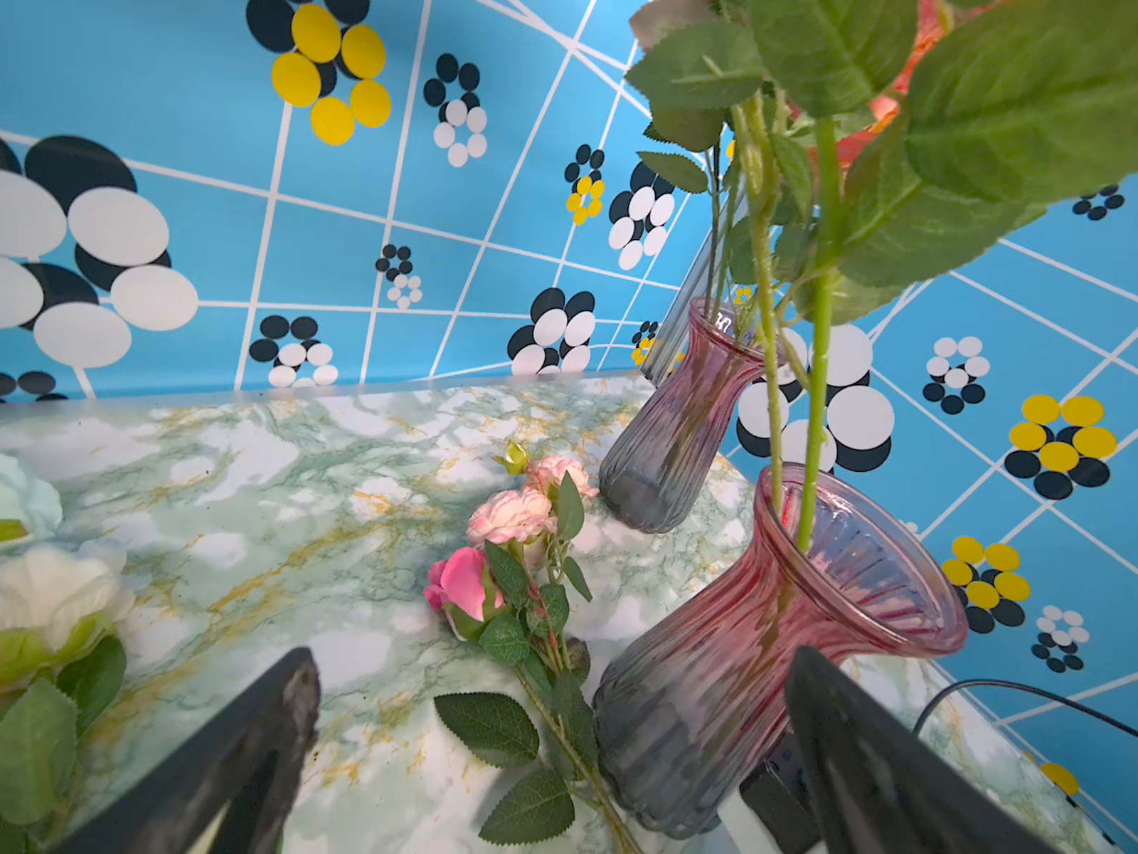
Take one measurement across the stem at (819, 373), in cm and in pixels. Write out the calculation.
Physical size: about 15.3 cm
Edges: (813, 527), (831, 118)
Size in the image = sqrt((831 - 813)^2 + (527 - 118)^2) = 409 px
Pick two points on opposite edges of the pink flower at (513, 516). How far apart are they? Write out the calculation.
Physical size: about 7.1 cm
Edges: (468, 526), (551, 508)
Size in the image = sqrt((551 - 468)^2 + (526 - 508)^2) = 85 px
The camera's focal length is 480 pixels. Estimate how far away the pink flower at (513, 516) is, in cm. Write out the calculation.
Distance from the camera = focal length * physical size / size in the image = 480 * 7.1 / 85 = 40.1 cm
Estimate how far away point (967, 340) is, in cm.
54.2
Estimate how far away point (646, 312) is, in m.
0.794
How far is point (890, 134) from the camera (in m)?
0.116
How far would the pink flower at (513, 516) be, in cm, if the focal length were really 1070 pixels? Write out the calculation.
Distance from the camera = focal length * physical size / size in the image = 1070 * 7.1 / 85 = 89.4 cm
